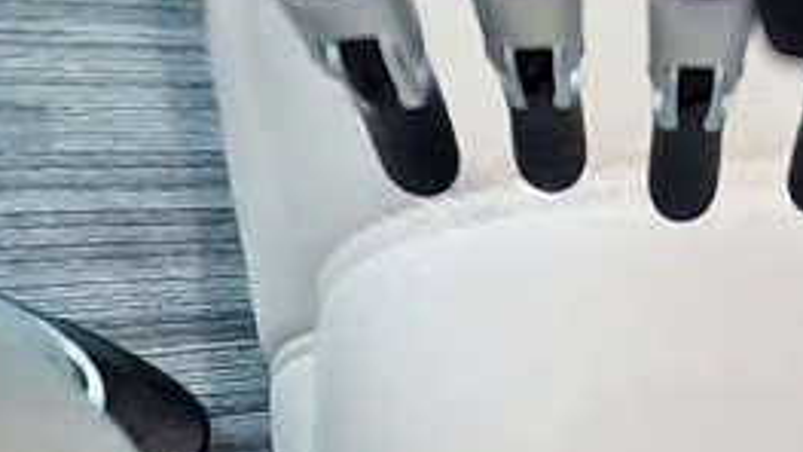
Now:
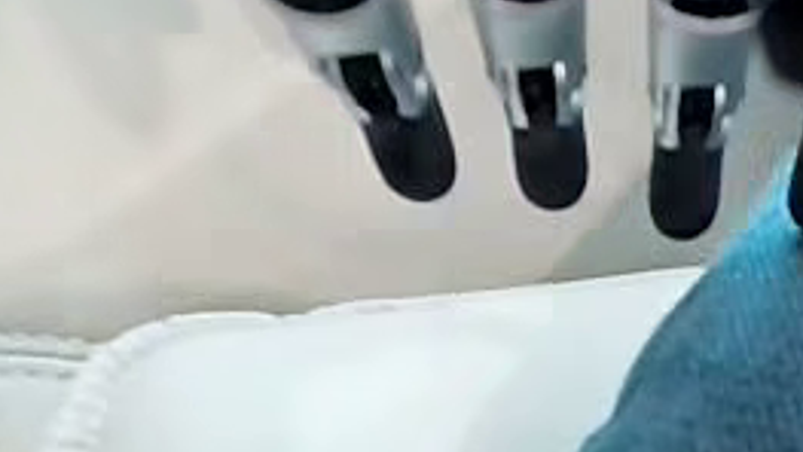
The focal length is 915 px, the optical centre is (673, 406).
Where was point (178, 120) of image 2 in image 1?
out of view
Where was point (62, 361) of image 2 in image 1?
out of view
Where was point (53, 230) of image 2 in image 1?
out of view
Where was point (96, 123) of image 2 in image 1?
out of view
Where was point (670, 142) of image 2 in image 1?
on the gripper
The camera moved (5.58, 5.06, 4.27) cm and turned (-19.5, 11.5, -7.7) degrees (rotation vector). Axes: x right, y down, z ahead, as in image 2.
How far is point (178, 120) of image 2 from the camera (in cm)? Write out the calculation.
In image 1: out of view, so can't triangulate
Depth ≈ 20.0 cm
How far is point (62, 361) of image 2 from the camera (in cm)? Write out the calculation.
In image 1: out of view, so can't triangulate
Depth ≈ 20.2 cm
